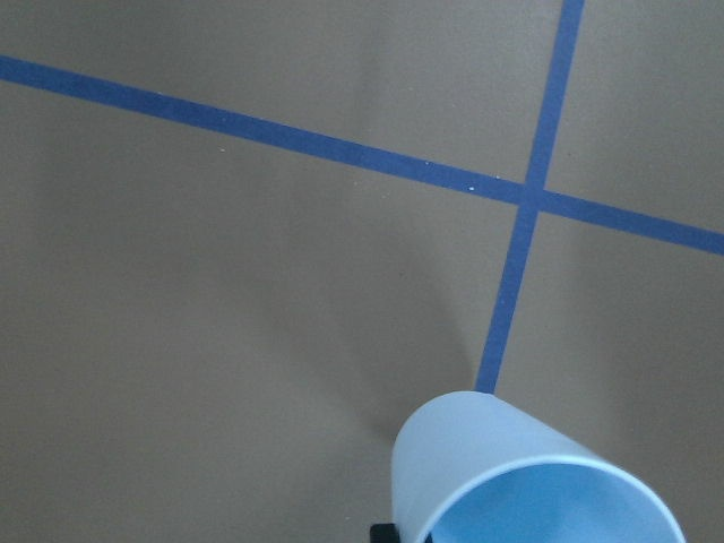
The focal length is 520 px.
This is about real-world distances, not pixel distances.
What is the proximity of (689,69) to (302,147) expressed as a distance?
0.611 ft

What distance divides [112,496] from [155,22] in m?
0.208

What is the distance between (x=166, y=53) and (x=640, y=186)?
8.78 inches

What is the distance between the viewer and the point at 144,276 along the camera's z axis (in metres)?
0.229

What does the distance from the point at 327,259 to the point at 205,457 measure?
10.5 centimetres

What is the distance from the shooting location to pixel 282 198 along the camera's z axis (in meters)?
0.232

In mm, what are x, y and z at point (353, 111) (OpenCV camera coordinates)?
(-4, -72, 233)

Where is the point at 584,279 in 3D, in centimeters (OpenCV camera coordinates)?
(10.5, 0.3, 24.9)

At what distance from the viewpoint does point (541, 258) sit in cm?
24.6

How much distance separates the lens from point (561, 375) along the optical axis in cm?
25.2

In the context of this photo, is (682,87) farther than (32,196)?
Yes

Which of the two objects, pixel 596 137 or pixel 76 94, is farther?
pixel 596 137

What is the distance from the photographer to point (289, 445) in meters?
0.241

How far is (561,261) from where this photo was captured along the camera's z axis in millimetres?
247

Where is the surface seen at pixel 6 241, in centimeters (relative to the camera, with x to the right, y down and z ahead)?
(-15.1, -1.4, 22.2)

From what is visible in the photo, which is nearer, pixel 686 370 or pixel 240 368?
pixel 240 368

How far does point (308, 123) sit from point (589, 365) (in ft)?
0.572

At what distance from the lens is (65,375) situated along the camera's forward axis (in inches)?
9.00

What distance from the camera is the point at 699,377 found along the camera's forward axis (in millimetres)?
259

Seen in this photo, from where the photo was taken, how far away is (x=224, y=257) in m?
0.232

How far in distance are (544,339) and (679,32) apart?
158mm
